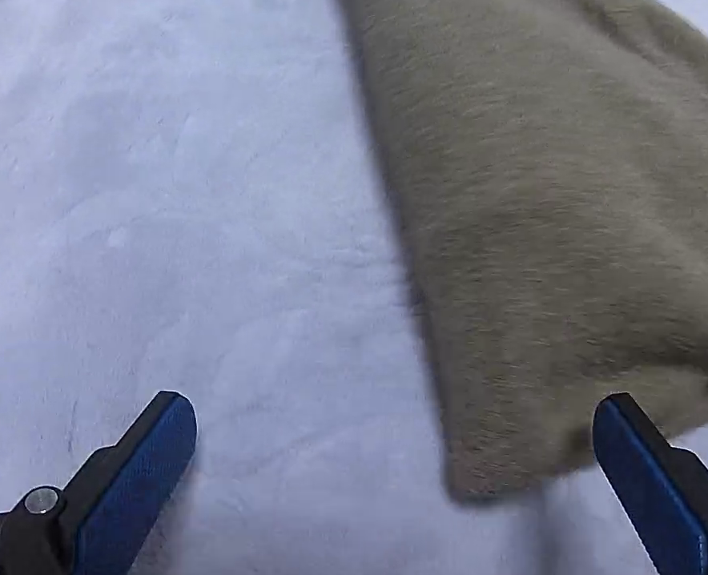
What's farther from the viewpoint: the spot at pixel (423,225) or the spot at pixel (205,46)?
the spot at pixel (205,46)

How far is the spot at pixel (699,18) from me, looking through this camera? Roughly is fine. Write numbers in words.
thirty-one centimetres

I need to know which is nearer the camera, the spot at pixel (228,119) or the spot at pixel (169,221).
the spot at pixel (169,221)

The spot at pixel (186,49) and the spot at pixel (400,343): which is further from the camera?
the spot at pixel (186,49)

